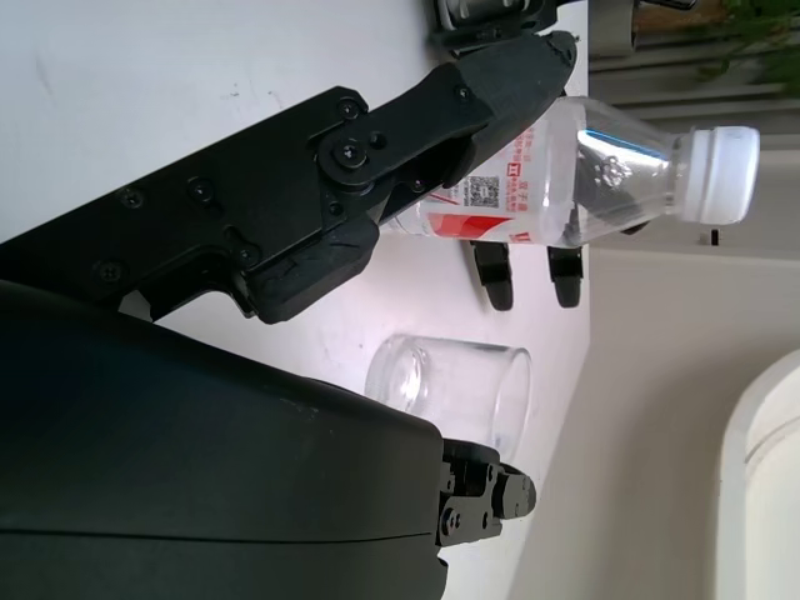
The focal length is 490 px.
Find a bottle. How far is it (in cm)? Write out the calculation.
Location: (590, 174)
Endpoints: (569, 246), (581, 98)
Size in pixels = √((581 − 569)² + (246 − 98)²) = 148 px
True size ≈ 4.8 cm
Depth = focal length × true size ÷ size in pixels = 490 × 4.8 ÷ 148 = 15.9 cm
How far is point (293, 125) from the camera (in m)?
0.077
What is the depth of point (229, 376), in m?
0.059
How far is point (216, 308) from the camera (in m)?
0.188
